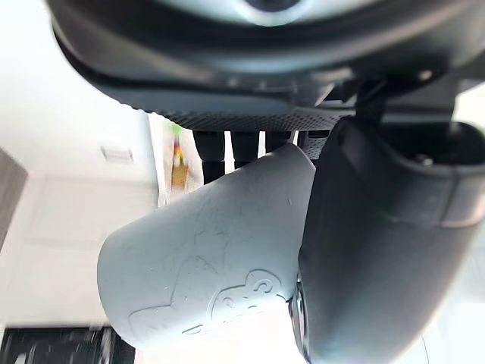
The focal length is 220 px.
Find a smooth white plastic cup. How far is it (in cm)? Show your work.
Pixel: (213, 258)
Opposite edges: (187, 195), (245, 312)
Apparent size = sqrt((245 - 187)^2 + (312 - 195)^2) = 131 px
Actual size: about 5.2 cm
Distance from the camera = focal length * actual size / apparent size = 220 * 5.2 / 131 = 8.7 cm
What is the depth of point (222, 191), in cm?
9.0
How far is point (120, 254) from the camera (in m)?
0.089
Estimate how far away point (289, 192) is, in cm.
8.2
